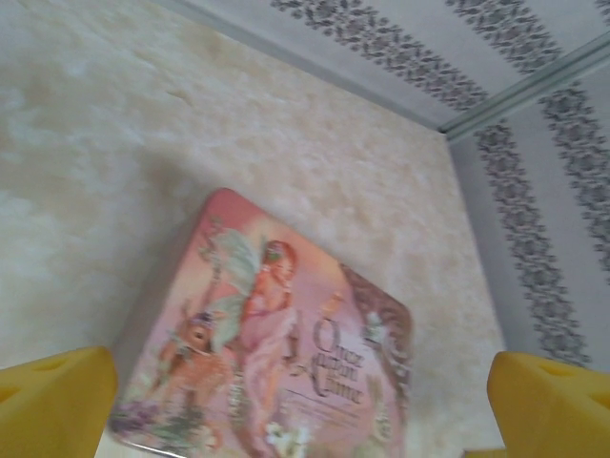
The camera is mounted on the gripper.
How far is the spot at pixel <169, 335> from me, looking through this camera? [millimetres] 225 millimetres
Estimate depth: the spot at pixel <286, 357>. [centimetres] 27.6 centimetres
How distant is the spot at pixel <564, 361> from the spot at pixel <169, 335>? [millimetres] 726 millimetres
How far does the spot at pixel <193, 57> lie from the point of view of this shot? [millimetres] 420 millimetres
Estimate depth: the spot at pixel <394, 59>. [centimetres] 62.2 centimetres
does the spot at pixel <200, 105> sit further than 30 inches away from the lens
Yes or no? no
